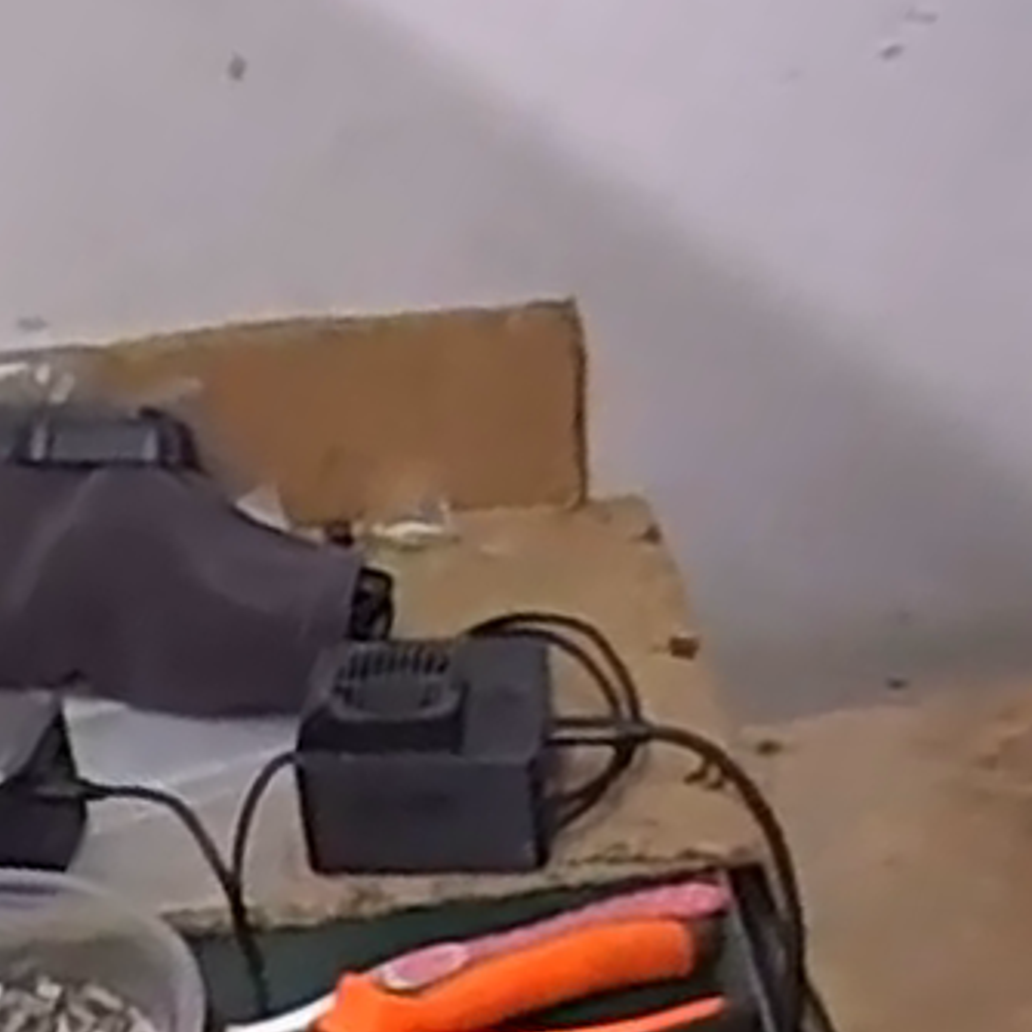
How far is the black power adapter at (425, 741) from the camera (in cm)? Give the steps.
Edges: (296, 754), (555, 754)
Actual size ≈ 8.1 cm
Size in the image = 555 - 296 = 259 px
Focal length ≈ 2160 px
Depth = focal length * actual size / size in the image = 2160 * 8.1 / 259 = 67.6 cm
